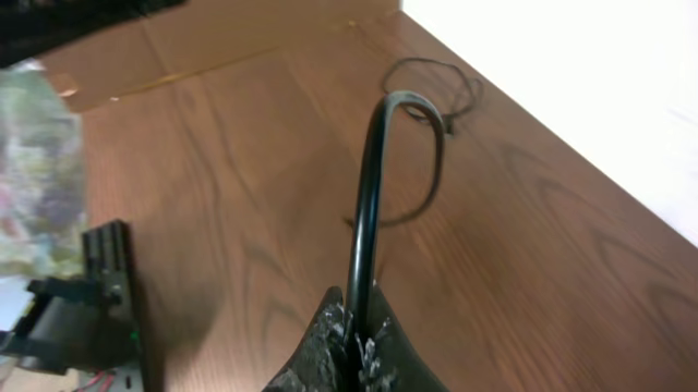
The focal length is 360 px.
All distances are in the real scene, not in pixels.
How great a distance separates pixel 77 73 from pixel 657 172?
103.1cm

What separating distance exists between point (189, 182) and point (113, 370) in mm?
307

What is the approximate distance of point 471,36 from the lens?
0.734 meters

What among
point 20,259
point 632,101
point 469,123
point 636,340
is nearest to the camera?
point 636,340

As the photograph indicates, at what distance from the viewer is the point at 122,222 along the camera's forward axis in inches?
22.56

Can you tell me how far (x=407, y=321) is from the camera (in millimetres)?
461

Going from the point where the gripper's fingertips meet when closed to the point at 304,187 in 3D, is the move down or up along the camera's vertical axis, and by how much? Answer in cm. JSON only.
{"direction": "up", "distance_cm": 4.6}

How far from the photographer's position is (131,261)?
1.757 ft

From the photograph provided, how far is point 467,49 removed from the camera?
75.8cm

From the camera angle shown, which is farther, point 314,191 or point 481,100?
point 481,100

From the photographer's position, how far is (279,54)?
830 mm

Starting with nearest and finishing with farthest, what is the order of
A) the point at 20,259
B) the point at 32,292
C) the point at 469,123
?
the point at 32,292 → the point at 469,123 → the point at 20,259

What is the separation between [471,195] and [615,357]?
0.273 m

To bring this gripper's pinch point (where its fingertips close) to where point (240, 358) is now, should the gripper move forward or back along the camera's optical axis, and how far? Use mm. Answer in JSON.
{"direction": "forward", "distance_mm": 351}

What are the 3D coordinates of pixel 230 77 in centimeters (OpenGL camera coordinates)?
(-25.8, 26.1, -78.9)

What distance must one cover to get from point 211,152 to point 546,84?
2.020 feet

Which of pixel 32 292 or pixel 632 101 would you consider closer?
pixel 32 292

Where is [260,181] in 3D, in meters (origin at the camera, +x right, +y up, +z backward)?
(-0.148, 0.023, -0.611)

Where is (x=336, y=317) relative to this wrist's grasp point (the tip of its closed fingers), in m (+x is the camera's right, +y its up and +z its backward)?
(-0.002, 0.008, 0.017)

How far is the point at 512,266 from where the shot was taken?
0.497 m

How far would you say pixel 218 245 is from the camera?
542 mm

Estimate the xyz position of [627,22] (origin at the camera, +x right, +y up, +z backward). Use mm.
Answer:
(378, 231, -470)

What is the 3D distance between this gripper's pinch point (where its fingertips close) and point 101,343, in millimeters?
415

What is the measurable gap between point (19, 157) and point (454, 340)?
947 mm

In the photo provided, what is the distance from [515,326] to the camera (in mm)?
450

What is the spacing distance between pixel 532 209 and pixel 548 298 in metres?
0.143

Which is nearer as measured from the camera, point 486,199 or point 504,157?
point 486,199
